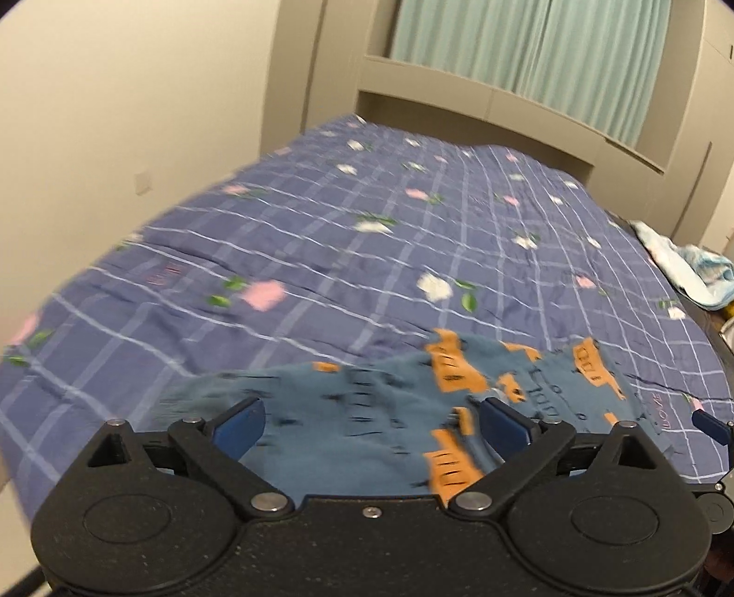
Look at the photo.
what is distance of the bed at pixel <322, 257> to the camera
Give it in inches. 16.3 inches
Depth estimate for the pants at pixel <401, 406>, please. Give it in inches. 10.1 inches
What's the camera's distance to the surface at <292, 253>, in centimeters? 40.9 centimeters
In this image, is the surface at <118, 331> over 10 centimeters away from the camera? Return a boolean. True
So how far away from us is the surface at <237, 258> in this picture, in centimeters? 38.2 centimeters
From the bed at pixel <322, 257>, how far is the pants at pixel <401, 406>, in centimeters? 22.0 centimeters
